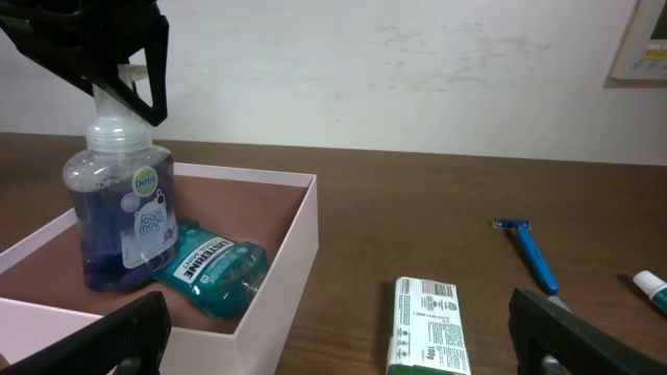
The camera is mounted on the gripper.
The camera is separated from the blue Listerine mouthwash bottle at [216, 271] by 0.297 m.
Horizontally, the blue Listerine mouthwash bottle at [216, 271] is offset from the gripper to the left.
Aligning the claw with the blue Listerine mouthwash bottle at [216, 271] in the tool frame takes 0.102 m to the left and 0.120 m down.
